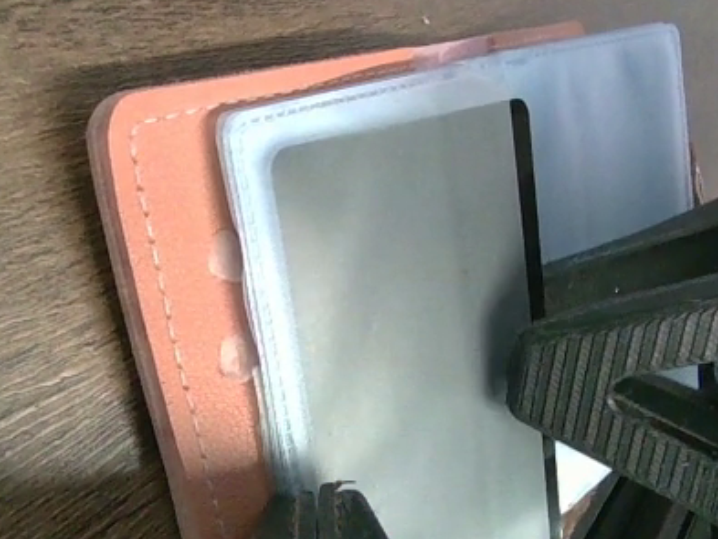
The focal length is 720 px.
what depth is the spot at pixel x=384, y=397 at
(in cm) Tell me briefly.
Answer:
Its depth is about 10.4 cm.
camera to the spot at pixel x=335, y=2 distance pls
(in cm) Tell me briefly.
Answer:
Roughly 11.4 cm.
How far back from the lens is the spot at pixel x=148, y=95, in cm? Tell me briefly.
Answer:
The spot at pixel x=148, y=95 sits about 7.7 cm away.
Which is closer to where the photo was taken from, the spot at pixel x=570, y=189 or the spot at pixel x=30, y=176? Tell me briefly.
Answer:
Looks like the spot at pixel x=30, y=176.
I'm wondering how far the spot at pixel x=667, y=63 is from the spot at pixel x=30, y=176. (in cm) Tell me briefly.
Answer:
Approximately 15.6 cm.
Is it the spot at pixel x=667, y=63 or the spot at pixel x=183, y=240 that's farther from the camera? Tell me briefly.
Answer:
The farther one is the spot at pixel x=667, y=63.
